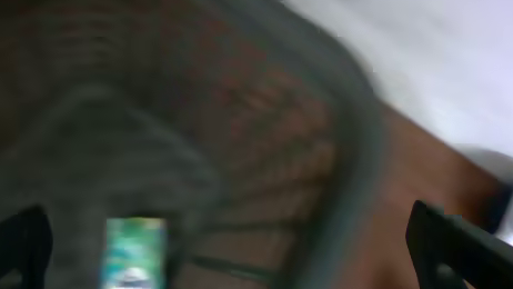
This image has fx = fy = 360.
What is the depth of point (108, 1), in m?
0.317
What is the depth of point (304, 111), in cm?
27.4
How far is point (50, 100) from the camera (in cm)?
39.9
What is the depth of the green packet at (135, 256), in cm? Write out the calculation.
Actual span ≈ 5.7 cm
Endpoints: (105, 255), (164, 257)
Span in pixels = √((164 - 105)² + (257 - 255)²) = 59 px
Depth = focal length × actual span / span in pixels = 360 × 5.7 / 59 = 34.8 cm
